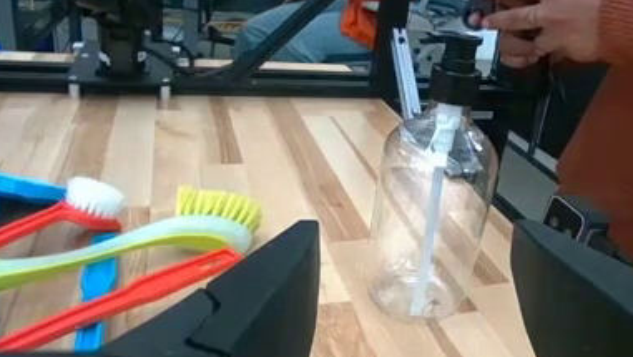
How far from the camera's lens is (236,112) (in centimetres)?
71.1

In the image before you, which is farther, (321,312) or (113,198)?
(113,198)

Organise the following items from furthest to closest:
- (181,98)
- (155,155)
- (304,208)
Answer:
(181,98) → (155,155) → (304,208)

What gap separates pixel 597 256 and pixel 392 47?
717 millimetres

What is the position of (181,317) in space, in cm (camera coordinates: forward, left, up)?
(6.9, 1.6, -1.7)

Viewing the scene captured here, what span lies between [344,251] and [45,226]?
0.722ft

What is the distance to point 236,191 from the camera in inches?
20.41

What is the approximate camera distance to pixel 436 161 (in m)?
0.309

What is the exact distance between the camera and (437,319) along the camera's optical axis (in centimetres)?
36.9

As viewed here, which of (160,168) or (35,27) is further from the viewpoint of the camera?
(35,27)

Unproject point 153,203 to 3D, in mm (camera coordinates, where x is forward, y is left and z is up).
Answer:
(488, 140, -21)

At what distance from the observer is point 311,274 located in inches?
3.77

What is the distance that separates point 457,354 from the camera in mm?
342

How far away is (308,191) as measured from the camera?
0.529 metres

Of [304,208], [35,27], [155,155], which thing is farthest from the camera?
[35,27]

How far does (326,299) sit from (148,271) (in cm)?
12.7

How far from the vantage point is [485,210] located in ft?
1.094

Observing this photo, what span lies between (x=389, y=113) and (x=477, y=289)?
40.2 cm

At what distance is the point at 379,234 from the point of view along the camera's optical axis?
0.341m

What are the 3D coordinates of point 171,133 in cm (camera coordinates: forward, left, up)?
(63.0, 16.2, 5.2)

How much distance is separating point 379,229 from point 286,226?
0.145m

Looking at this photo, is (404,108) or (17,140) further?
(404,108)

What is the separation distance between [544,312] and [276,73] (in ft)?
2.467
